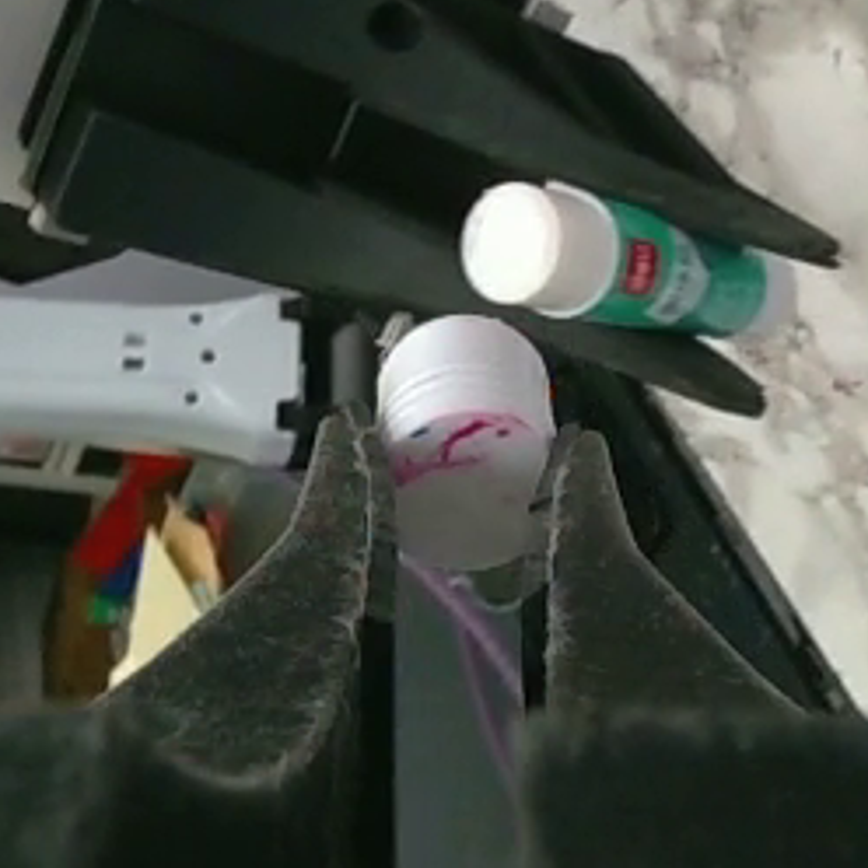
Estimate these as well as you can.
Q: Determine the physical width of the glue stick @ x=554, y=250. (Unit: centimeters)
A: 1.8 cm
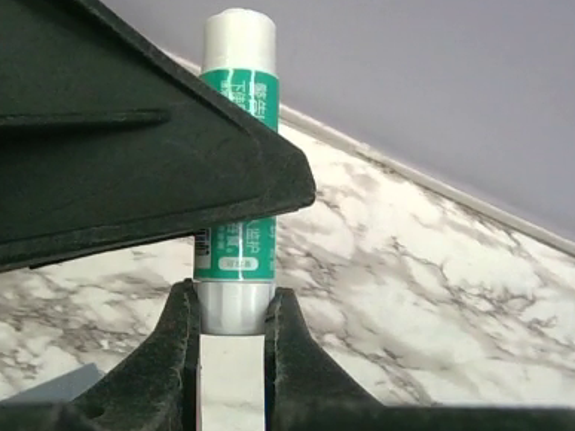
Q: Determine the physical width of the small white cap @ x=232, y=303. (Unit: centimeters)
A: 1.5 cm
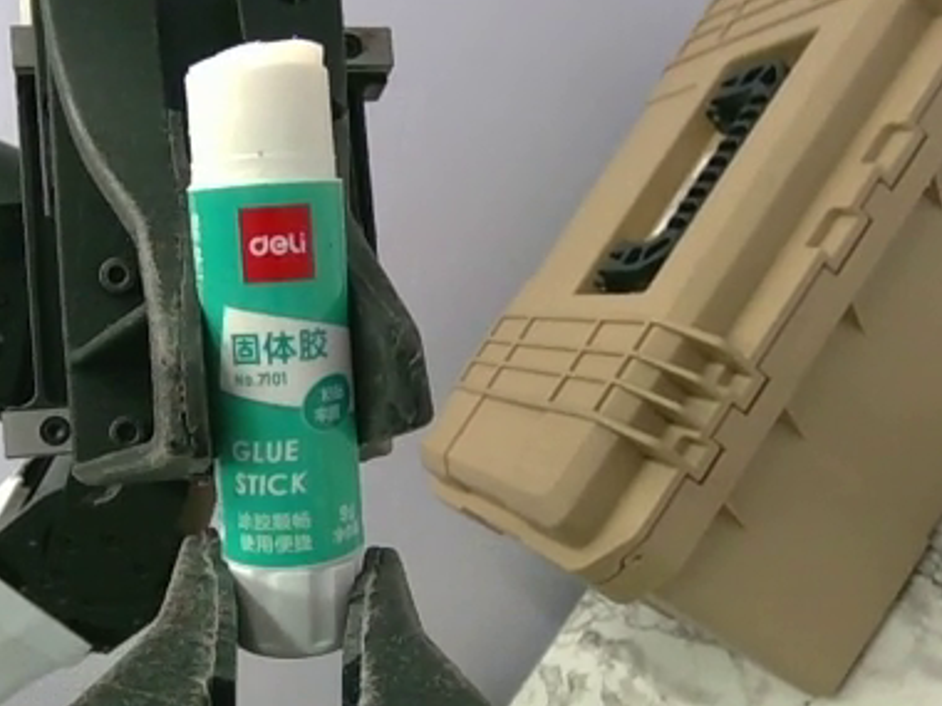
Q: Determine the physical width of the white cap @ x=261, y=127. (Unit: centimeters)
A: 1.7 cm
